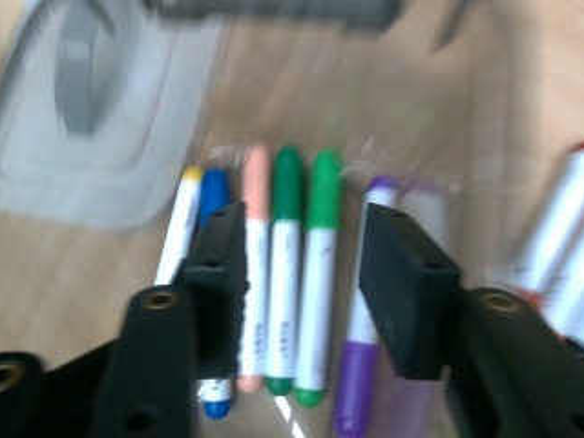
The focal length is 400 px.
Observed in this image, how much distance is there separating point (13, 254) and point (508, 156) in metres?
0.319

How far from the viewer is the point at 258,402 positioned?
216mm

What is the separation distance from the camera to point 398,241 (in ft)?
0.285

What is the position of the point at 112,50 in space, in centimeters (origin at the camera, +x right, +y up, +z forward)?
(-13.2, 12.4, 28.1)

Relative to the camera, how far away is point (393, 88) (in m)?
0.252

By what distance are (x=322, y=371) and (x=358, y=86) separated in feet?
0.564

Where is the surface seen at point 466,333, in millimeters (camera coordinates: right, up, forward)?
(30, -20, 70)

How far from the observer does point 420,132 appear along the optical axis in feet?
0.795

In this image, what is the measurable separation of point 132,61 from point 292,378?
24.1 cm

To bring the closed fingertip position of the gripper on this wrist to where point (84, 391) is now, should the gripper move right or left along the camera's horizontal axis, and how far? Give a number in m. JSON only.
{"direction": "left", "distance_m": 0.035}

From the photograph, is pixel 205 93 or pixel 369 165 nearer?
pixel 369 165

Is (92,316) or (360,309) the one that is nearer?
(360,309)

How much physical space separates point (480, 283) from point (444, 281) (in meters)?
0.159

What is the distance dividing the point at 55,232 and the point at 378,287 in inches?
9.54

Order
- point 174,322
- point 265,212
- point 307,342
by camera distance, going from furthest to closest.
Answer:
1. point 265,212
2. point 307,342
3. point 174,322

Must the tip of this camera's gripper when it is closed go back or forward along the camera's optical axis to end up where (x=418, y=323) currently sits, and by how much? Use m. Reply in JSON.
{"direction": "back", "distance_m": 0.034}

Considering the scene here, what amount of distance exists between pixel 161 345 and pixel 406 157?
0.207 meters

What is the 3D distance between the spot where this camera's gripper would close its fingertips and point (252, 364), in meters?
0.111

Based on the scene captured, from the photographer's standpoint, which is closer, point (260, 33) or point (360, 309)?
point (360, 309)

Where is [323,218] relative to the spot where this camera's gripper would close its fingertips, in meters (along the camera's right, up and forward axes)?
(0.015, 0.007, 0.101)

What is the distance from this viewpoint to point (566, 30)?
246 mm

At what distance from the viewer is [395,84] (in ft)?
0.827

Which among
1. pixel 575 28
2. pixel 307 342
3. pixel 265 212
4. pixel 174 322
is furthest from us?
pixel 575 28

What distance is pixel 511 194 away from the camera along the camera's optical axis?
0.742 feet

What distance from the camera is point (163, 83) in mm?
272

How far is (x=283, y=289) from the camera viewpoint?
0.205m

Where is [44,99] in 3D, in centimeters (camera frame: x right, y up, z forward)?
(-18.3, 8.9, 28.0)
